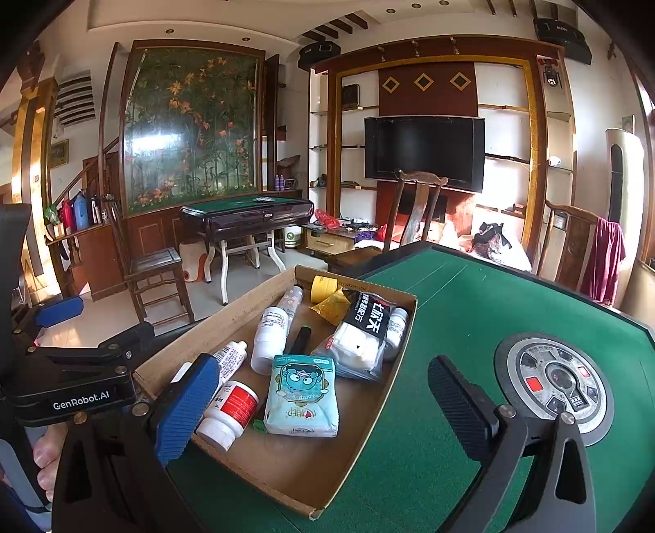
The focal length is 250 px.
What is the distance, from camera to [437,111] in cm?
175.3

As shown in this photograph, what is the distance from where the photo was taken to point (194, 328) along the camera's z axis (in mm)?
250

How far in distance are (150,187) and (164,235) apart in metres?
0.581

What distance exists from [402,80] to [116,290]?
365.1 centimetres

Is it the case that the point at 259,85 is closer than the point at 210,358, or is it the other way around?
the point at 210,358

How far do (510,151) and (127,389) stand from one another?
2.444 metres

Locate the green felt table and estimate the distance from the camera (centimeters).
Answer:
(471, 304), 39.7 centimeters

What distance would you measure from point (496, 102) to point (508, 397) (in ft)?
7.946

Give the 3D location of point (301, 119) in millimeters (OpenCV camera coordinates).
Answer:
(-300, -2207, 2864)

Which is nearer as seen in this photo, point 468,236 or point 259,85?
point 468,236

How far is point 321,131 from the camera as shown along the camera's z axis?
2694mm

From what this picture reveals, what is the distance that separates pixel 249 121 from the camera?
268.5 centimetres

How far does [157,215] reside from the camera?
2.213 meters

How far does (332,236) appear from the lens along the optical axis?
8.609 ft

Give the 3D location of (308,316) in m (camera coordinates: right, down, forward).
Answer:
(-0.020, 0.044, 0.338)

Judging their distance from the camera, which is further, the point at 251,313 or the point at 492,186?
the point at 492,186

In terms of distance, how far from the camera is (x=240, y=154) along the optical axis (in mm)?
2811

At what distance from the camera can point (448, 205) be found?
2.047 meters
